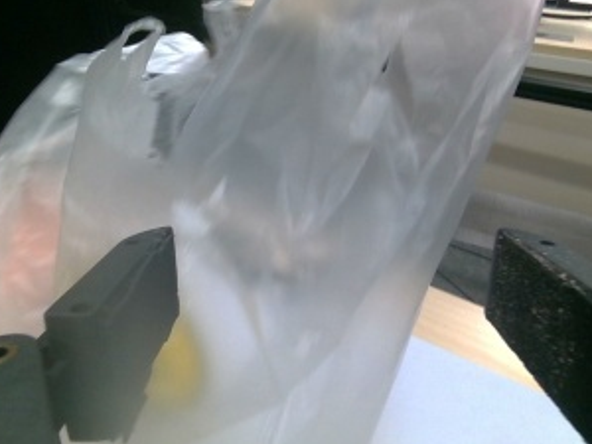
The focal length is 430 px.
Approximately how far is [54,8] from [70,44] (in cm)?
10.0

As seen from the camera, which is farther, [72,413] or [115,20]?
[115,20]

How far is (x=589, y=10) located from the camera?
53.53 inches

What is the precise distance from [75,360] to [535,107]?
1493 mm

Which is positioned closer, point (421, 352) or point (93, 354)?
point (93, 354)

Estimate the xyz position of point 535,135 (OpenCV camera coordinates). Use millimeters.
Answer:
(749, -272, 1339)

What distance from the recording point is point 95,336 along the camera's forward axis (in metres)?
0.069

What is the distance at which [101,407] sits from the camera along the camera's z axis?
0.073 metres

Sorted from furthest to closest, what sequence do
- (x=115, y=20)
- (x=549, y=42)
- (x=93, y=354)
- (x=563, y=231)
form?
(x=563, y=231) → (x=115, y=20) → (x=549, y=42) → (x=93, y=354)

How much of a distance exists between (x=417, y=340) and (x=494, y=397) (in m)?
0.084

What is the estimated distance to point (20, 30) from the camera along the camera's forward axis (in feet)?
3.662

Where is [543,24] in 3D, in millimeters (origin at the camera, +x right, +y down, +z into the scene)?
(780, -622, 1350)

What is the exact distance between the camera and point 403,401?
0.378 meters

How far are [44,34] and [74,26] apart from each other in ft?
0.352

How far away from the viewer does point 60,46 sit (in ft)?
4.047

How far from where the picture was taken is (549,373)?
3.11 inches

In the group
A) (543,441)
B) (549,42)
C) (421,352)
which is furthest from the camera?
(549,42)

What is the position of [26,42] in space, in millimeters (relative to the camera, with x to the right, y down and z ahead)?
(-721, -481, 1137)

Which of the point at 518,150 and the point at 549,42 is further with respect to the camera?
the point at 518,150

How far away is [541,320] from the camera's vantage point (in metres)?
0.080

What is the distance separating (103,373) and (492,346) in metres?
0.463

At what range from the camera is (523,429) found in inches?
14.18

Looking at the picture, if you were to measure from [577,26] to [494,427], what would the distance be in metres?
1.415
